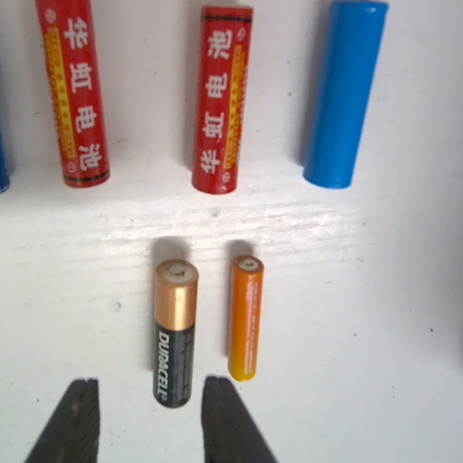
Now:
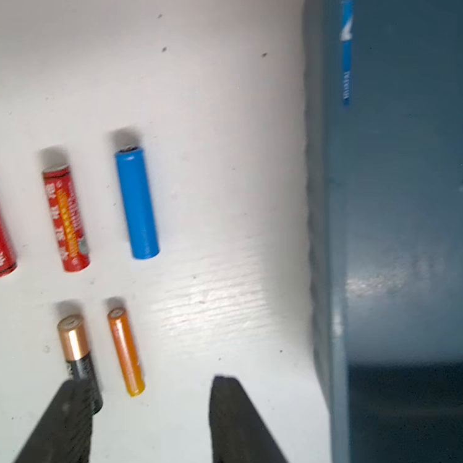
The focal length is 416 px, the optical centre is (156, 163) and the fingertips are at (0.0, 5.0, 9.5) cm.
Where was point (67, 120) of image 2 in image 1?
out of view
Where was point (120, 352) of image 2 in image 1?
[239, 320]
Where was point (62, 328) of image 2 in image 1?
[166, 279]
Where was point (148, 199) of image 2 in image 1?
[367, 91]
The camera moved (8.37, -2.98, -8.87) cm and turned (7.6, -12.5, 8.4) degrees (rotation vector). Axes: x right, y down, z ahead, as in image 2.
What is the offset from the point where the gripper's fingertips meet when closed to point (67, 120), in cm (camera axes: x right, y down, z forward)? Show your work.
Same point in image 1: out of view, so can't triangulate
Depth ≈ 19.5 cm
Right of the camera = (x − centre x) × depth / focal length = (67 − 156) × 19.5 / 416 = -4.2 cm
Down from the camera = (y − centre y) × depth / focal length = (120 − 163) × 19.5 / 416 = -2.0 cm
Offset = (right, down, depth) − fingertips = (-4.2, -2.0, 19.5) − (0.0, 5.0, 9.5) = (-4.2, -7.0, 10.0) cm
If I closed now, would that point be between the fingertips? no
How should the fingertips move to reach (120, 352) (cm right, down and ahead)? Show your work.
Same point in image 1: (239, 320)
Lens distortion: small
Corrected for the turn = (239, 320) rotated by (-7.6, 12.5, -8.4) degrees = (379, 379)
Shift in x = 379 − 120 = 259 px
Pixels from centre = 379 − 156 = 223 px
Depth = (focal length × move right − pixels from centre × move ahead) / shift = (416 × 8.37 − 223 × (-8.87)) / 259 = (3481.92 − (-1978.01)) / 259 = 5459.93 / 259 = 21.1 cm
Right of the camera ≈ -1.8 cm
Down from the camera ≈ 9.0 cm
Offset = (right, down, depth) − fingertips = (-1.8, 9.0, 21.1) − (0.0, 5.0, 9.5) = (-1.8, 4.0, 11.6) cm
If I closed now, would that point be between the fingertips? no
